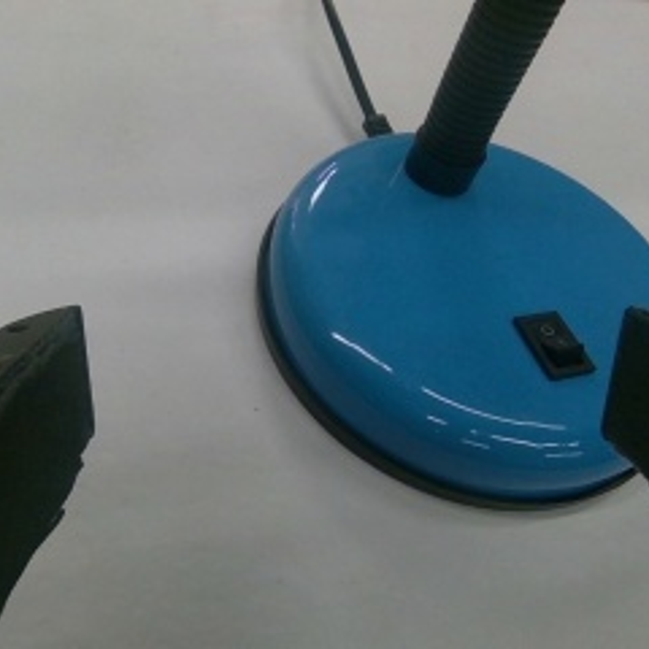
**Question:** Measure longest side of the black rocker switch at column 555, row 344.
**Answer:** 19 millimeters

